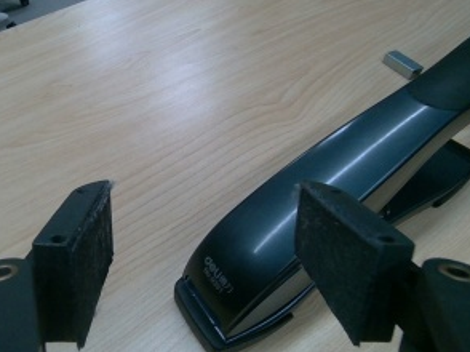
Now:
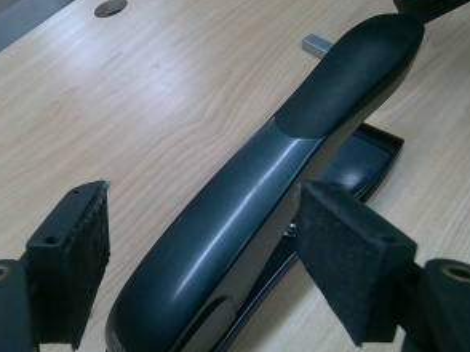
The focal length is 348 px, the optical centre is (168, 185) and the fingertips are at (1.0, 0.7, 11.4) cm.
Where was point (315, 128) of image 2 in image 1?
[451, 102]
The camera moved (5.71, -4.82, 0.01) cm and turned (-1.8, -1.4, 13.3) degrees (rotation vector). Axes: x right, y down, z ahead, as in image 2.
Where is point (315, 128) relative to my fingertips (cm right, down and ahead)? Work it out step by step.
Match in image 1: (451, 102)
Lens distortion: small
Corrected for the turn = (451, 102) rotated by (1.8, 1.4, -13.3) degrees = (440, 23)
Parallax in x = 440 - 315 = 125 px
Pixels from centre = 440 - 168 = 272 px
Depth = (focal length * move right - pixels from centre * move ahead) / parallax = (348 * 5.71 - 272 * 0.01) / 125 = (1987.08 - 2.72) / 125 = 1984.36 / 125 = 15.9 cm
Right of the camera = (x - centre x) * depth / focal length = (315 - 168) * 15.9 / 348 = 6.7 cm
Down from the camera = (y - centre y) * depth / focal length = (128 - 185) * 15.9 / 348 = -2.6 cm
From the fingertips = (right, down, depth) - fingertips = (6.7, -2.6, 15.9) - (1.0, 0.7, 11.4) = (5.7, -3.3, 4.5) cm
If I closed now, would that point be between the fingertips? no
